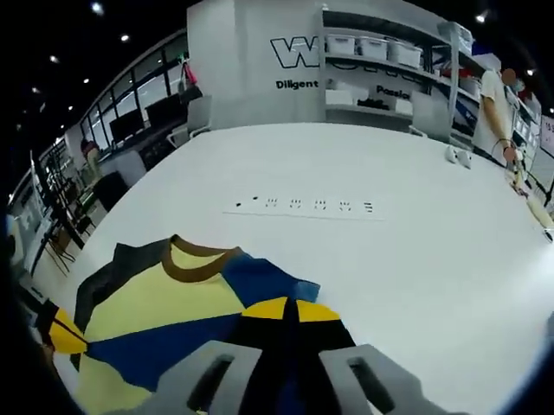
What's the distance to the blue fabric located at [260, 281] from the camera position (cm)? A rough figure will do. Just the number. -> 20
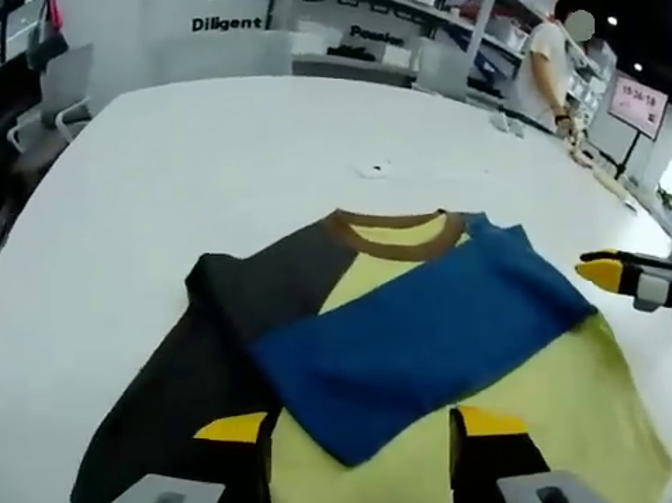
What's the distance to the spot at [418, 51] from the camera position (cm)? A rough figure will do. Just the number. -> 170
